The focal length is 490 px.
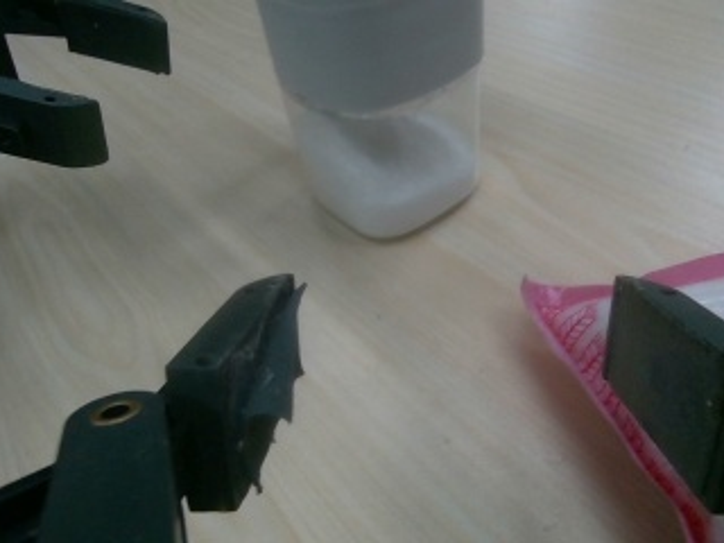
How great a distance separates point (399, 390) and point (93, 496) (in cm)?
13.5

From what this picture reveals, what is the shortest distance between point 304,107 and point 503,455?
0.148m

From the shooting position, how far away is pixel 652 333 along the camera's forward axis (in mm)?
82

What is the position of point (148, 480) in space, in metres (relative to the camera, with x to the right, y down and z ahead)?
(-0.022, 0.022, 0.054)

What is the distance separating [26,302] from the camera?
23.7cm

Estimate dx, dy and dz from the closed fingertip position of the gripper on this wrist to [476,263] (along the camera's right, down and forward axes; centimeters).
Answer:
(3.1, -1.2, 10.0)

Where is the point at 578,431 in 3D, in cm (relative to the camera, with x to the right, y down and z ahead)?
(7.2, 5.3, 15.8)

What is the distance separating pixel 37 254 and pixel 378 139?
18.5 centimetres

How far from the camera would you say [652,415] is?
0.269 feet

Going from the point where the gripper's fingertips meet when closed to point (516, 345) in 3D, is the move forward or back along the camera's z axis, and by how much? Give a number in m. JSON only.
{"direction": "forward", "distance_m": 0.071}

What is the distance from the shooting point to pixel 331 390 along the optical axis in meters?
0.183

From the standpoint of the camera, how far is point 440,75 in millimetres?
173

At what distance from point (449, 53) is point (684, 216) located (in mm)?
134

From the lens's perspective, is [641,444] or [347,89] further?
[347,89]

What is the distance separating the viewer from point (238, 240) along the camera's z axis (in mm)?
242

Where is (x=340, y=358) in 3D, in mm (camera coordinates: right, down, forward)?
(-8, 34, 191)

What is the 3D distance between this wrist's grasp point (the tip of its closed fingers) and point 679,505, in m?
0.078

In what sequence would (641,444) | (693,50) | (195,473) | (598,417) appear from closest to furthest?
1. (195,473)
2. (641,444)
3. (598,417)
4. (693,50)

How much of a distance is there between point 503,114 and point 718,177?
117mm

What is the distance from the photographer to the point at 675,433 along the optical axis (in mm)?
75

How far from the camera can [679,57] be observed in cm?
29.7

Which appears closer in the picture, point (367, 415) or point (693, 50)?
point (367, 415)

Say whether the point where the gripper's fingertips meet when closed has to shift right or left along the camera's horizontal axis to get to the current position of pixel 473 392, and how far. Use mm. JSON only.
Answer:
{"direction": "right", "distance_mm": 21}

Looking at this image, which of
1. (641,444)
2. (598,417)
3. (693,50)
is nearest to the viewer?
(641,444)

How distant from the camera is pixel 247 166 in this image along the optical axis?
28.2 centimetres

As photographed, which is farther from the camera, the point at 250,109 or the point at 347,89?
the point at 250,109

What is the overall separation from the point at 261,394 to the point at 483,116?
0.249m
